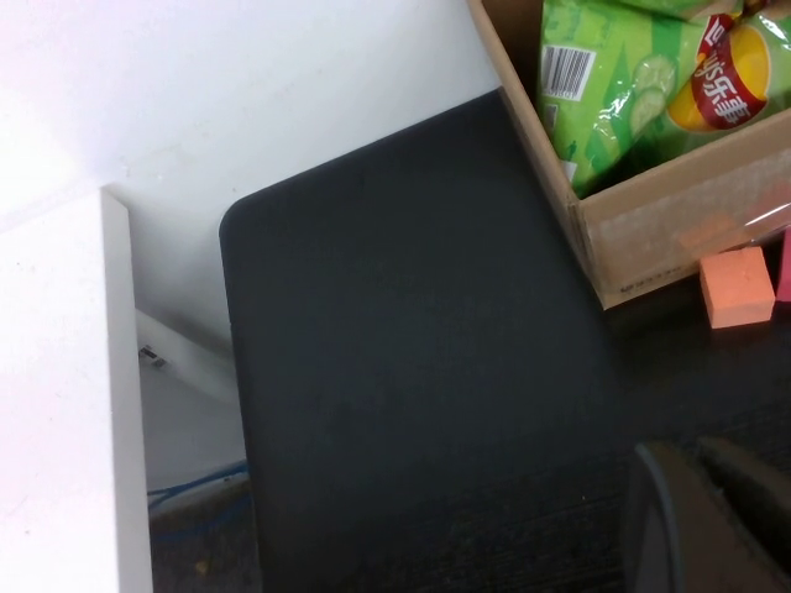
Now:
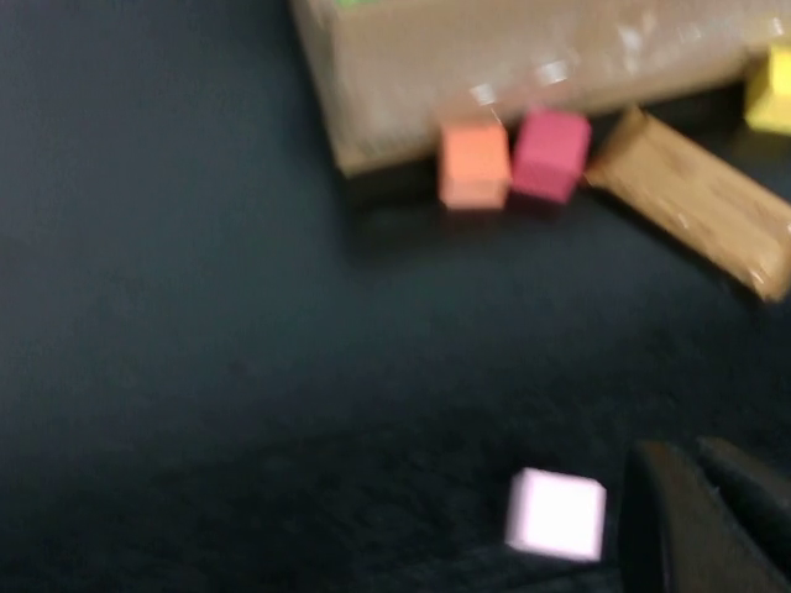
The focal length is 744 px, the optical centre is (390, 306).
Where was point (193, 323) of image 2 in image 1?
[492, 465]
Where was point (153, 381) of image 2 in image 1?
[467, 520]
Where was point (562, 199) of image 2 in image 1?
out of view
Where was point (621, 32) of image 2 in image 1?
out of view
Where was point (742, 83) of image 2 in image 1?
out of view
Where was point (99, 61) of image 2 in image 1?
[385, 242]
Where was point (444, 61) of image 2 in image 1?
[690, 216]
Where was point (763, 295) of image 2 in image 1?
out of view
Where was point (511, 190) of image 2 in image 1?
[776, 304]
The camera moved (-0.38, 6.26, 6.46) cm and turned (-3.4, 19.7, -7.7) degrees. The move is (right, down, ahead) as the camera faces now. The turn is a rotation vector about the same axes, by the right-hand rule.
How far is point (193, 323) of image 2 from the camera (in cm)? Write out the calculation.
Same point in image 1: (492, 465)
Lens distortion: small
Corrected for the turn = (492, 465) rotated by (3.4, -19.7, 7.7) degrees = (215, 416)
Shift in y = 416 − 323 = 93 px
Pixels from centre = 416 − 306 = 110 px
Depth = (focal length × move down − pixels from centre × move ahead) ÷ shift = (744 × 6.26 − 110 × 6.46) ÷ 93 = (4657.44 − 710.6) ÷ 93 = 3946.84 ÷ 93 = 42.4 cm
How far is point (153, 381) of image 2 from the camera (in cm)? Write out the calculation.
Same point in image 1: (467, 520)
Lens distortion: small
Corrected for the turn = (467, 520) rotated by (3.4, -19.7, 7.7) degrees = (181, 469)
Shift in y = 469 − 381 = 88 px
Pixels from centre = 469 − 306 = 163 px
Depth = (focal length × move down − pixels from centre × move ahead) ÷ shift = (744 × 6.26 − 163 × 6.46) ÷ 88 = (4657.44 − 1052.98) ÷ 88 = 3604.46 ÷ 88 = 41.0 cm
